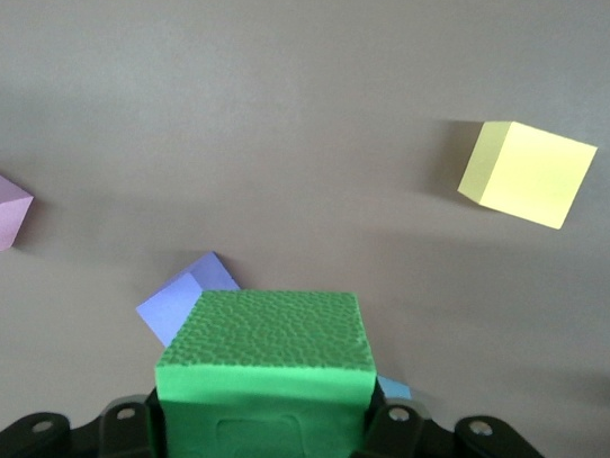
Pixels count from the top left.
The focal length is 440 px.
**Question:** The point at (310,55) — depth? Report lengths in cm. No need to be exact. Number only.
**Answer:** 36

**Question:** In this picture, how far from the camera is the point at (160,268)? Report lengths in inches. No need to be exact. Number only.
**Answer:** 16

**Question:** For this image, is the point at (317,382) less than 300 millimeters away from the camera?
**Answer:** Yes.

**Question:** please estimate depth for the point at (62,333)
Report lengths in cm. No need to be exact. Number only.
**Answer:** 44

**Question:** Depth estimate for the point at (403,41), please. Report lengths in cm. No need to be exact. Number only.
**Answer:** 35

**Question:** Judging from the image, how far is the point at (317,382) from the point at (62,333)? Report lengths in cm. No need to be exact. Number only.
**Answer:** 42

